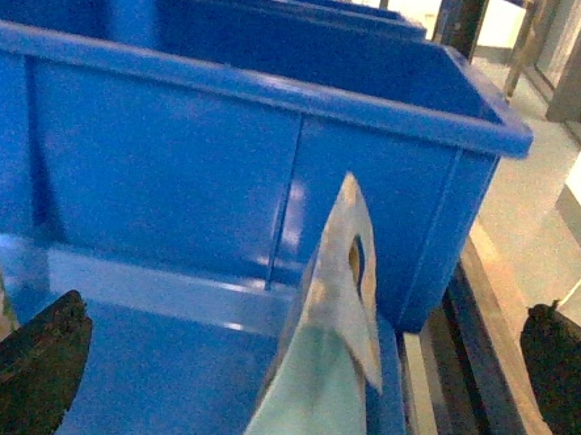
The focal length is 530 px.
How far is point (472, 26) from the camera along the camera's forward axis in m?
0.725

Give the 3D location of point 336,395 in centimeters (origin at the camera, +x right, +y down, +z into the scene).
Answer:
(1.5, 5.7, 17.4)

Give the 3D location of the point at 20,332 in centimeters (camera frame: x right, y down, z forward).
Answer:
(-4.4, 1.9, 8.4)

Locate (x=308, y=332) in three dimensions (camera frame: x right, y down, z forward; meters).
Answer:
(0.005, 0.035, 0.163)

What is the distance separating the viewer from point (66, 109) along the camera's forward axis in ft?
1.080

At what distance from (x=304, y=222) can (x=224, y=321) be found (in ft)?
0.300

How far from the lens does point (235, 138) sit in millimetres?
325

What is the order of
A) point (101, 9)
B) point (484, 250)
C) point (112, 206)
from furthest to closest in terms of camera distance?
point (101, 9), point (484, 250), point (112, 206)

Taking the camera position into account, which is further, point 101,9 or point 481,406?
point 101,9

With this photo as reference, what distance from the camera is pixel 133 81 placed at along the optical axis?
0.315 metres

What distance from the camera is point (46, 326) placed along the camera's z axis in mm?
85

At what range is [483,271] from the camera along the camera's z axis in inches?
17.24

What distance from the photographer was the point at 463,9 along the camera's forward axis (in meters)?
0.709

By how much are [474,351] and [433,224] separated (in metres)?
0.104

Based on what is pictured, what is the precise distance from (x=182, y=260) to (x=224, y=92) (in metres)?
0.131

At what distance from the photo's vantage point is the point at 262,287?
1.209 ft

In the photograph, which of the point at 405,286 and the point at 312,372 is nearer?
the point at 312,372

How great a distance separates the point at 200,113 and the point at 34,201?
146 mm

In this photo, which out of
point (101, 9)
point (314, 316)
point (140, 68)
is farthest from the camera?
point (101, 9)

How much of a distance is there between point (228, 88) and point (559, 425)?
0.829 feet

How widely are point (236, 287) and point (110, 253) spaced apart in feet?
0.321

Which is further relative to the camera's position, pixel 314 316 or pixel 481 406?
pixel 481 406

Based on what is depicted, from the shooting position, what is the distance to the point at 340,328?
0.160 m
